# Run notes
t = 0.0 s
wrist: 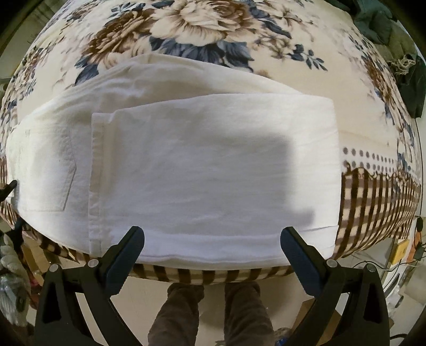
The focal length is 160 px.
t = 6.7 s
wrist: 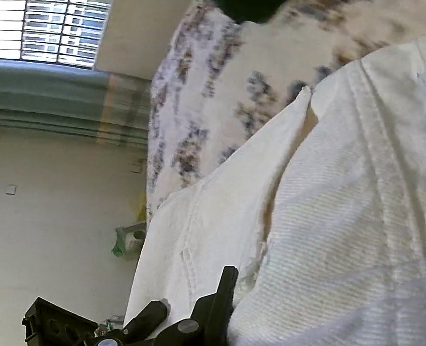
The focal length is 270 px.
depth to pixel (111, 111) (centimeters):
245.6
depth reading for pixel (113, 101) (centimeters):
239.0
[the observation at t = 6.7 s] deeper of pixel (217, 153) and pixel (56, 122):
pixel (56, 122)
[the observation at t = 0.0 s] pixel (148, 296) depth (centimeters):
49.6
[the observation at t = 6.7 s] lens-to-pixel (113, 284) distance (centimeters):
213.1
